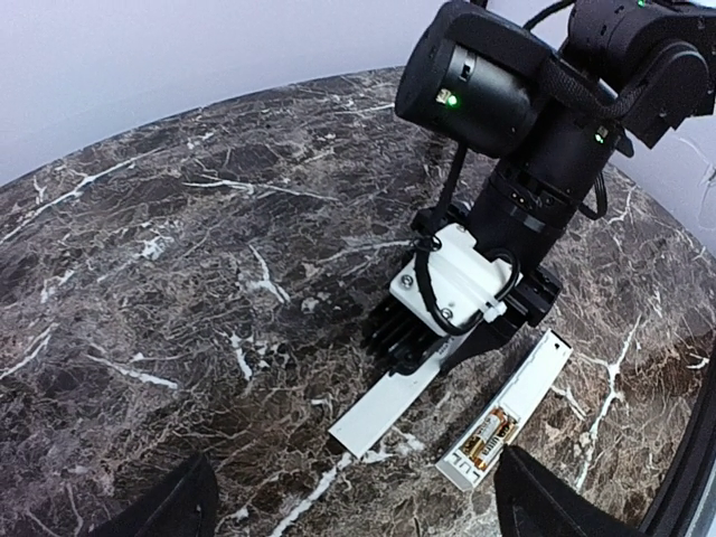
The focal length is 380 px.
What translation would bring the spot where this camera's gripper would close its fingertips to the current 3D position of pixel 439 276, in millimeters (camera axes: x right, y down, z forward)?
(50, -50, 125)

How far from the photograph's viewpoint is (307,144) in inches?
17.85

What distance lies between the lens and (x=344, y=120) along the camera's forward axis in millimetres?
503

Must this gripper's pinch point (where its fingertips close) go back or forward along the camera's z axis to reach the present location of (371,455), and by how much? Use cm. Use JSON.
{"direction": "forward", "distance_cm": 14.6}

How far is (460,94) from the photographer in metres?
0.157

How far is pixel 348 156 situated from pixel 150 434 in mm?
361

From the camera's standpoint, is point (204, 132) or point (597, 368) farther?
point (204, 132)

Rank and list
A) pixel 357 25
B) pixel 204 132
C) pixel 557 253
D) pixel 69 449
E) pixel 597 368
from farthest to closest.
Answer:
pixel 357 25 > pixel 204 132 > pixel 557 253 > pixel 597 368 > pixel 69 449

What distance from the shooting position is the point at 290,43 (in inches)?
21.59

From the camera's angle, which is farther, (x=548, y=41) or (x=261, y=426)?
(x=548, y=41)

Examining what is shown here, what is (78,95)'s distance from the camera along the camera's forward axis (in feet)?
1.294

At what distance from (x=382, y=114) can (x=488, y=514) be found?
0.503 metres

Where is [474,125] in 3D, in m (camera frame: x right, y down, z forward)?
(0.060, -0.068, 0.167)

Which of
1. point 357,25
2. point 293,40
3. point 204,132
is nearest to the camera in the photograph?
point 204,132

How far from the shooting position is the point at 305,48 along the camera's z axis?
22.50 inches

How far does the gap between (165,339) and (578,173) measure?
0.303 metres

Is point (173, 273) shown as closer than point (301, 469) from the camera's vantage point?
No

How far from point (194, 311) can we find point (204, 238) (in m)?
0.080

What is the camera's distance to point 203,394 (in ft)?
0.822

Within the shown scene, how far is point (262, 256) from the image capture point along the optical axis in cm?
33.5

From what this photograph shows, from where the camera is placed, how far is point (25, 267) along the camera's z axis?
29.1 centimetres

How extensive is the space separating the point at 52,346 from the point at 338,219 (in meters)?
0.291

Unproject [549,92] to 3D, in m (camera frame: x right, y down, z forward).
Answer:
(0.097, -0.086, 0.155)

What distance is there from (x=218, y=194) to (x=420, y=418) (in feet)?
0.952

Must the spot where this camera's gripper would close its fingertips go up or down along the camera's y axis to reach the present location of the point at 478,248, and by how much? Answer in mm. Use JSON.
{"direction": "up", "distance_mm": 67}

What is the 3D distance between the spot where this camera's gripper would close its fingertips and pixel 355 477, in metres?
0.158

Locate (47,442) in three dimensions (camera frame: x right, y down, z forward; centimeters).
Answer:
(-22.2, 12.7, 20.2)
